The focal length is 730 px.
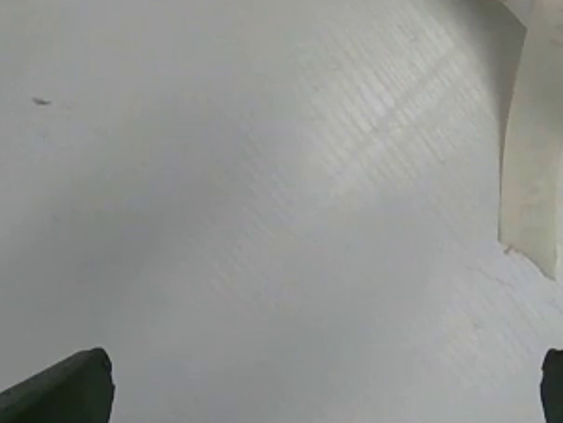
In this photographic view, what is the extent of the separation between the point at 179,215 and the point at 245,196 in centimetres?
2.9

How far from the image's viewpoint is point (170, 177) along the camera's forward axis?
1.048 ft

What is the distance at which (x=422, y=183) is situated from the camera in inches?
12.56

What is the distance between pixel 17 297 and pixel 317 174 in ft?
0.46

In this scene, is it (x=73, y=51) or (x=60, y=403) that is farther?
(x=73, y=51)

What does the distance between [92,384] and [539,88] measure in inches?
8.91

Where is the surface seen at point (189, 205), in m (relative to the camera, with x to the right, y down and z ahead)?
(-0.039, -0.002, 0.320)

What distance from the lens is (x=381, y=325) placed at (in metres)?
0.32

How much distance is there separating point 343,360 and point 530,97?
139mm

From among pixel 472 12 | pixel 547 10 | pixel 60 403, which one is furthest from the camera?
pixel 472 12

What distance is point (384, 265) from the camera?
0.32m

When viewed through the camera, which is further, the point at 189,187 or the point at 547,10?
the point at 189,187

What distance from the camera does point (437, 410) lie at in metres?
0.33

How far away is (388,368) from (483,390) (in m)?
0.05

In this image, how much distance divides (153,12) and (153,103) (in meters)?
0.04

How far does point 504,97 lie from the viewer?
0.32m

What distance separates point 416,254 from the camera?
322mm

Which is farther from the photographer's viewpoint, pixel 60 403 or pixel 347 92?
pixel 347 92

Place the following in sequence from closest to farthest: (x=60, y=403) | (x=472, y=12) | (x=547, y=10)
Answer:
(x=60, y=403) → (x=547, y=10) → (x=472, y=12)

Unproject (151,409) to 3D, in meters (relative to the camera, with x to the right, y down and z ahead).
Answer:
(-0.058, 0.089, 0.328)

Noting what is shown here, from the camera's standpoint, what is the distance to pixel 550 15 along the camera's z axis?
276mm

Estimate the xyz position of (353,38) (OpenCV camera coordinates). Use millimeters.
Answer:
(31, -72, 314)

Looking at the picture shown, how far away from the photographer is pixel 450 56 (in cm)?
31.4
